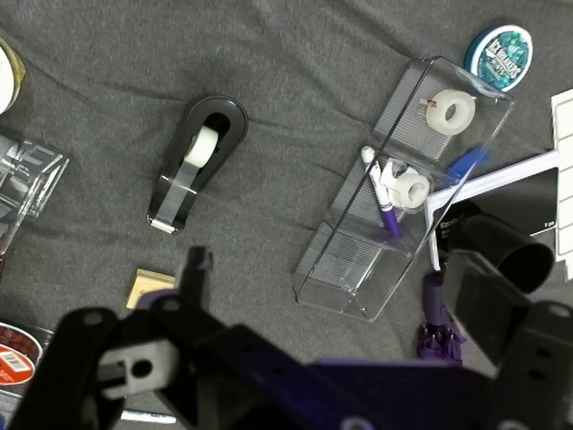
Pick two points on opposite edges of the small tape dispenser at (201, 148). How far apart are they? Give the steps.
Real size ≈ 16.1 cm
Opposite edges: (161, 229), (227, 97)
Size in the image = √((227 − 161)² + (229 − 97)²) = 148 px
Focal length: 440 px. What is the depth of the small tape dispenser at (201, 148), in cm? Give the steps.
Distance = focal length × real size ÷ size in the image = 440 × 16.1 ÷ 148 = 47.9 cm
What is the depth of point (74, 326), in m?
0.104
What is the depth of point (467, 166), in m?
0.590
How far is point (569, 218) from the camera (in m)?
0.677
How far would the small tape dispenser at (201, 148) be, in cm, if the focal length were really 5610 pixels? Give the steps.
Distance = focal length × real size ÷ size in the image = 5610 × 16.1 ÷ 148 = 610.3 cm
